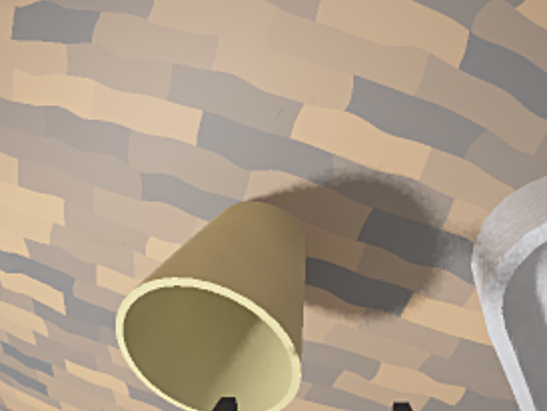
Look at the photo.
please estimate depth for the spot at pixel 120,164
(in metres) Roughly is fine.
Looks like 0.21 metres.

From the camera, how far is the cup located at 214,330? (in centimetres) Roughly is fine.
19 centimetres.

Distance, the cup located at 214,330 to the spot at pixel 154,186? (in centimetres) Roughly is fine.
Best guess: 8 centimetres.

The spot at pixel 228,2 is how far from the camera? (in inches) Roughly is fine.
Close to 7 inches.

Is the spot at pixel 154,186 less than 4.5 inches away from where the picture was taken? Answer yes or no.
No

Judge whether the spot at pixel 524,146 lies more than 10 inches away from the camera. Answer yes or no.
No

